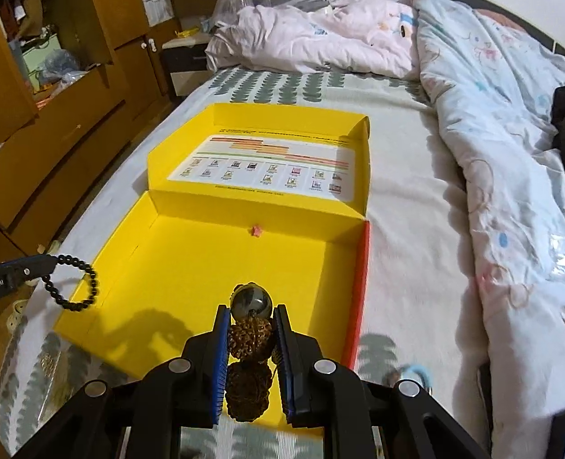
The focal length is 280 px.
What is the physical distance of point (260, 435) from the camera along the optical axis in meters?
0.223

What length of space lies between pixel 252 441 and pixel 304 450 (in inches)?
2.11

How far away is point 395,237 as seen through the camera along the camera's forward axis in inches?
15.01

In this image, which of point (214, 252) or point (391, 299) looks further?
point (214, 252)

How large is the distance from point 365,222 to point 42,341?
500 millimetres

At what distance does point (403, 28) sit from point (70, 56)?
1.375 m

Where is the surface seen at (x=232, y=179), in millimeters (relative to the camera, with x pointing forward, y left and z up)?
(408, 74, 75)

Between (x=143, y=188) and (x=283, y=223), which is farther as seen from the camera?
(x=143, y=188)

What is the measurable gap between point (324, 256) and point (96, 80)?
1126 mm

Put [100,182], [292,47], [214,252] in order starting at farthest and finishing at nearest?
[100,182], [292,47], [214,252]

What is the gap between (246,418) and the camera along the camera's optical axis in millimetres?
102

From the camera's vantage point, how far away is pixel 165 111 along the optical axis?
1549 millimetres

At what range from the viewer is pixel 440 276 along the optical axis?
33.9 cm

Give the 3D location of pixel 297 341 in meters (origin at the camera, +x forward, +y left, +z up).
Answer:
(0.093, -0.006, -0.039)

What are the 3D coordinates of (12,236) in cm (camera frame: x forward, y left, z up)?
(64.3, 95.5, -0.9)

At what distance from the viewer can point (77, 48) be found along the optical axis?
810mm

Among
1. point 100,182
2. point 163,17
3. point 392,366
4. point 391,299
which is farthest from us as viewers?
point 163,17

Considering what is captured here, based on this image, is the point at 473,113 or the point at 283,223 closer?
the point at 283,223

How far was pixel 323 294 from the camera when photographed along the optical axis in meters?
0.328

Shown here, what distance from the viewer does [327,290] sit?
332 mm

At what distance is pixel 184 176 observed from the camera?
0.421 meters

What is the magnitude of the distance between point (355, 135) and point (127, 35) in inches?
53.19

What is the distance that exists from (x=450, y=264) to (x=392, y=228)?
0.340 ft
